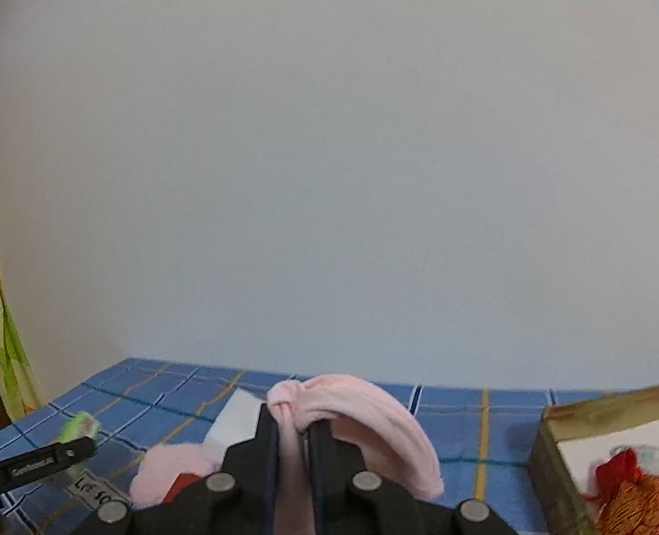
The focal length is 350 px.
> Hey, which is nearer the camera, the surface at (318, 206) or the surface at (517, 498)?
That would be the surface at (517, 498).
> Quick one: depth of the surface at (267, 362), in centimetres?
The camera is 42.8 centimeters from the surface at (267, 362).
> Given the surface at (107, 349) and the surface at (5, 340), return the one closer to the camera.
The surface at (107, 349) is in front.
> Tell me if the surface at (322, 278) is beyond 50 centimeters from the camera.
No.
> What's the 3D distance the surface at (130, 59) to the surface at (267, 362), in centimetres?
About 49.5 centimeters.
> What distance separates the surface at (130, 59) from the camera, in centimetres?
Roughly 40.1 centimeters from the viewpoint.
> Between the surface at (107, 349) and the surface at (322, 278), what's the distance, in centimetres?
It's about 46.3 centimeters.
